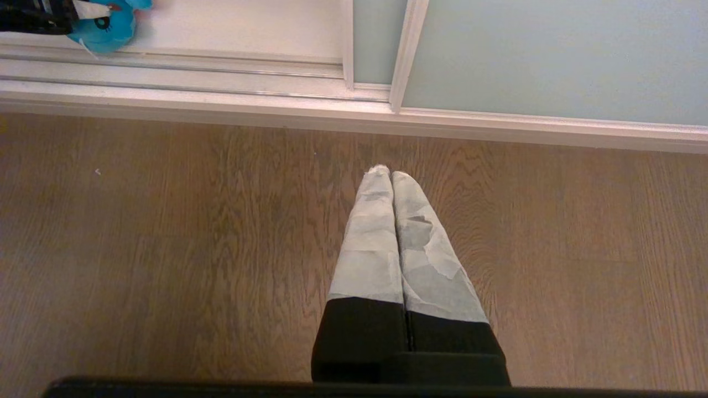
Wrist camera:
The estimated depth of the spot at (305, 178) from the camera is 0.68 meters.
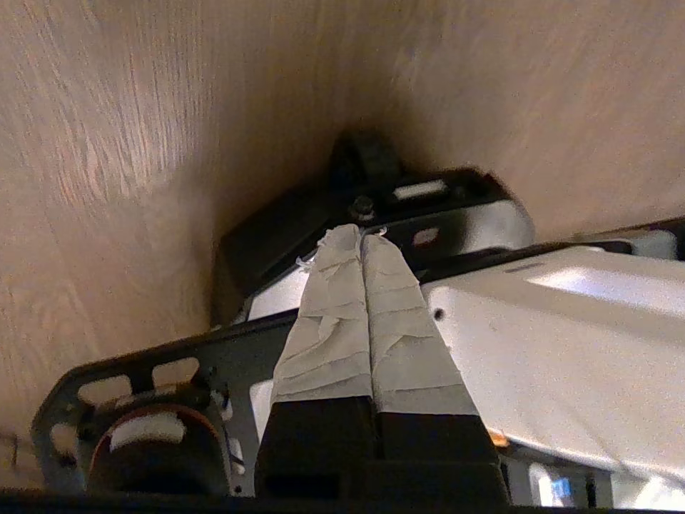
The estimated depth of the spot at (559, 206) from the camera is 1.10 meters.
